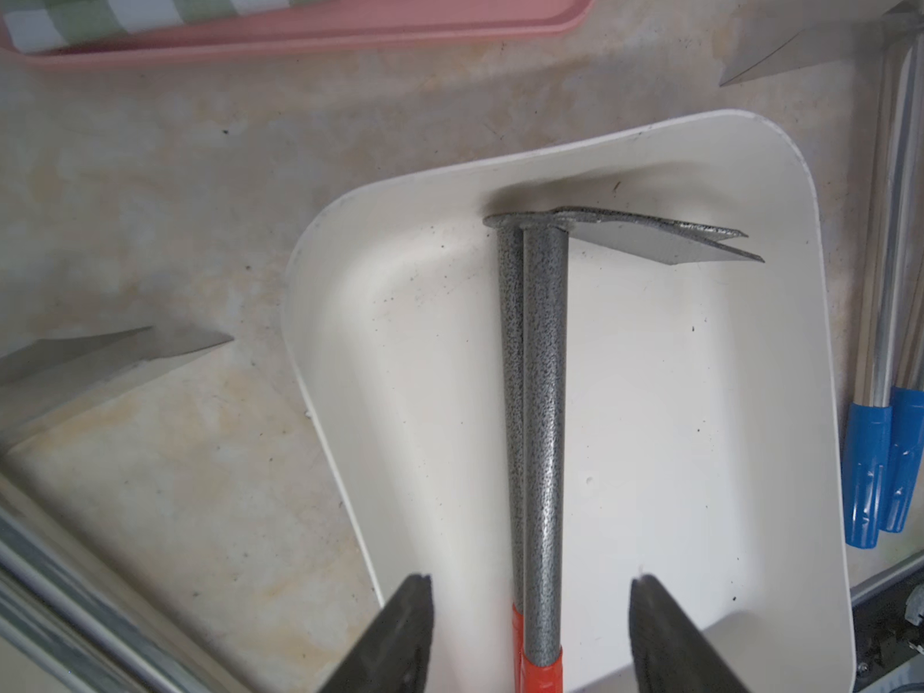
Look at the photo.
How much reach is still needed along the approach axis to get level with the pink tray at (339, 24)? I'd say 18.6 cm.
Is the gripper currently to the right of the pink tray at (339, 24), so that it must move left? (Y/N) Y
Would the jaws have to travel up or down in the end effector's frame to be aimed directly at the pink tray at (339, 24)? It's up in the gripper's frame.
